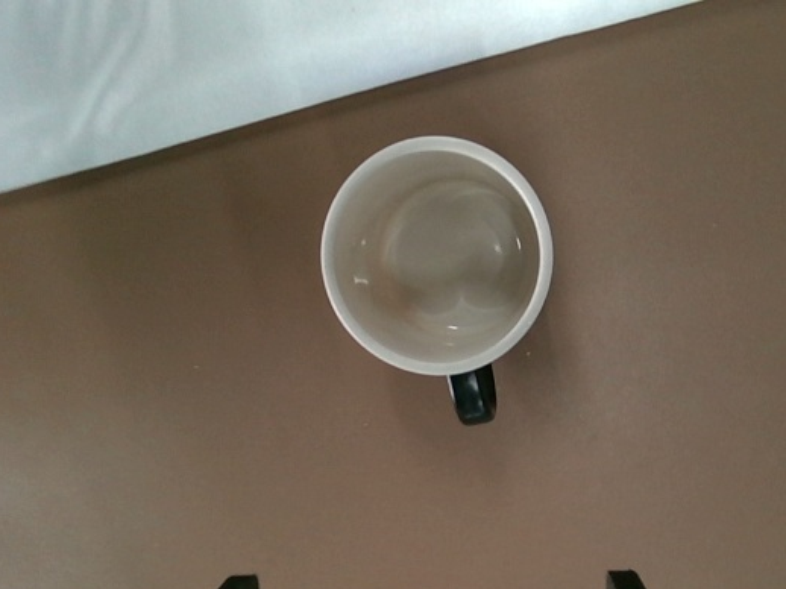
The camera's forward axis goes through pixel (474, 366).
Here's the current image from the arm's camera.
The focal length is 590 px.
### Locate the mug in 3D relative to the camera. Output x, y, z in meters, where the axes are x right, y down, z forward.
[-0.020, -0.062, 0.324]

